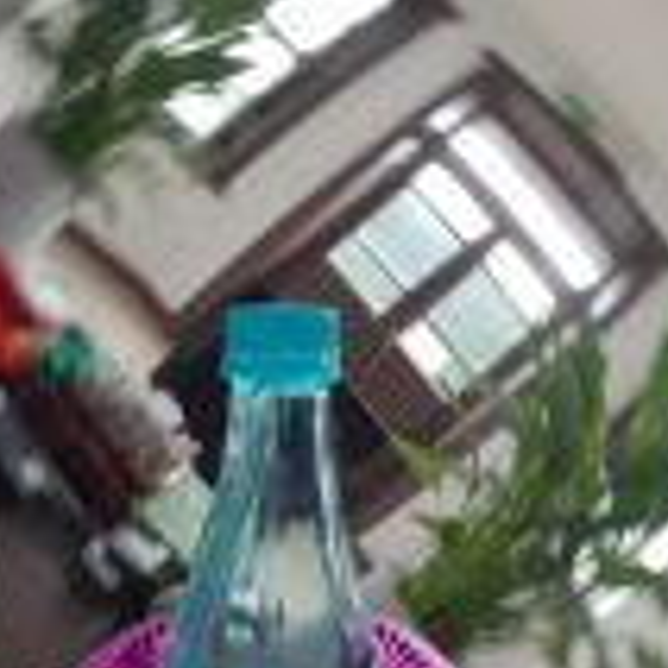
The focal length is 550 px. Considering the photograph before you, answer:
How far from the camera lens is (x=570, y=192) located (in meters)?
3.396

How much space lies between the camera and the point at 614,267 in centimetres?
321.3

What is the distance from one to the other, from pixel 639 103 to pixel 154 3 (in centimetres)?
313.9

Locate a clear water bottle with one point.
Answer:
(267, 639)

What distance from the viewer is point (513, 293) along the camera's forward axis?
3.483 meters

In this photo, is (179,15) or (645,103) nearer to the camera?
(179,15)

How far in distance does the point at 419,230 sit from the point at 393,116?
0.788 meters

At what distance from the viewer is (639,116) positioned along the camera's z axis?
9.089 feet

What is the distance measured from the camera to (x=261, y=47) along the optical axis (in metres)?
3.194

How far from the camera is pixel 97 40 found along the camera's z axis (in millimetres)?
517

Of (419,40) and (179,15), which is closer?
(179,15)

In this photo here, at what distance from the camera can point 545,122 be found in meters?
3.180

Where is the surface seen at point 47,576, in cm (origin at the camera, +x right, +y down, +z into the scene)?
(-17.5, 14.8, 28.3)

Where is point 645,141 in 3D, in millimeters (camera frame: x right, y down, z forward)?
(2003, -1259, 2911)

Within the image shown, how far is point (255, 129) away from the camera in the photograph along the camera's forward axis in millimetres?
3451

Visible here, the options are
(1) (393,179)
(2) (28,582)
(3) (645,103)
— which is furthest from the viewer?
(1) (393,179)

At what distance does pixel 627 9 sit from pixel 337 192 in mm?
2225

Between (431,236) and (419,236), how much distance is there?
8.5 cm
